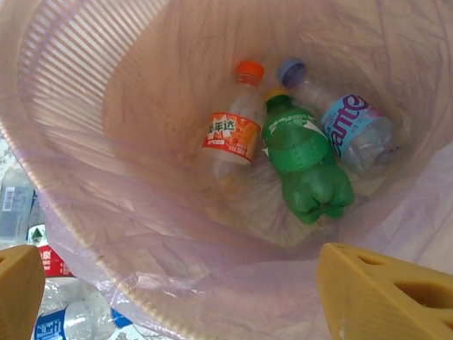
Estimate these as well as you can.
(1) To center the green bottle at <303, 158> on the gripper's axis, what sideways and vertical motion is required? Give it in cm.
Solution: Right 12.0 centimetres; down 9.3 centimetres.
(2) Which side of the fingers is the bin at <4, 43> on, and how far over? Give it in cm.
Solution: Left 9.7 centimetres.
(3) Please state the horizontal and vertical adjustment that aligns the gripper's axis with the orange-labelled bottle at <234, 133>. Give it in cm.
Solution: Right 5.8 centimetres; down 8.5 centimetres.
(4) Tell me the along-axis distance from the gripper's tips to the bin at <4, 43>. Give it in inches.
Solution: 4.9 inches.
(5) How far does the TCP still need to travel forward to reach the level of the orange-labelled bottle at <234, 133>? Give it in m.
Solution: 0.258 metres.
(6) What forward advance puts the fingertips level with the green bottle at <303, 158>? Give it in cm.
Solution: 21.7 centimetres.
